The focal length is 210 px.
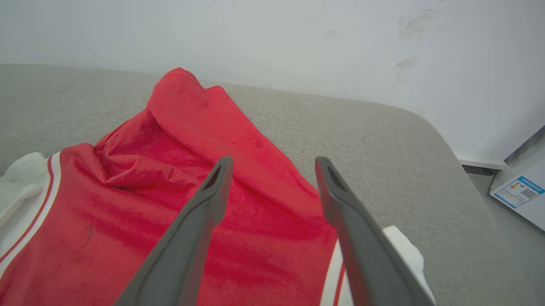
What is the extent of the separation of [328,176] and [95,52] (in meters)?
0.815

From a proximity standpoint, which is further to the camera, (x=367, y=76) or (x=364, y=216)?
(x=367, y=76)

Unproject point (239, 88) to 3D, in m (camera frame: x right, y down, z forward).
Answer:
(-0.065, -0.129, 0.421)

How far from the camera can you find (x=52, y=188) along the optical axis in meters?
0.216

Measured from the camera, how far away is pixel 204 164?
25.3 centimetres

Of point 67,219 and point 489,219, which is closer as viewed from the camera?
point 67,219

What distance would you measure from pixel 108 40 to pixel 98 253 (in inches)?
25.28

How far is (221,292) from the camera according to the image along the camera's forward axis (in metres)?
0.172

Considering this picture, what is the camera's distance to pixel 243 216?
217 millimetres

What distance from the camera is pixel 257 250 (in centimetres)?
19.8

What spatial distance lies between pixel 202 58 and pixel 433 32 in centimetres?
57.9

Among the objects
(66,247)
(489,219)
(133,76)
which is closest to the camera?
(66,247)

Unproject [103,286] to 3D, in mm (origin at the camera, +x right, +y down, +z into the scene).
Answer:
(-144, 115, 172)

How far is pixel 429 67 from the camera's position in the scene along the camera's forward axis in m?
0.518

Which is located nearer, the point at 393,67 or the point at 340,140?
the point at 340,140

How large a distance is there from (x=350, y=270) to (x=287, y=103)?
1.127 ft

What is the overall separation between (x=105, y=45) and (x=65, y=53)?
0.164 m

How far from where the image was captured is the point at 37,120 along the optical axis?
0.302m

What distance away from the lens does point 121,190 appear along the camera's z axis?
0.712 feet

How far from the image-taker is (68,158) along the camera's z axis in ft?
0.739

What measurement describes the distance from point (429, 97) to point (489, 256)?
0.488 metres

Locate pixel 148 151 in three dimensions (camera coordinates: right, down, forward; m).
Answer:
(-0.152, 0.000, 0.255)

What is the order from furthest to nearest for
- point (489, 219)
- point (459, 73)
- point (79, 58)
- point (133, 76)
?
1. point (79, 58)
2. point (459, 73)
3. point (133, 76)
4. point (489, 219)
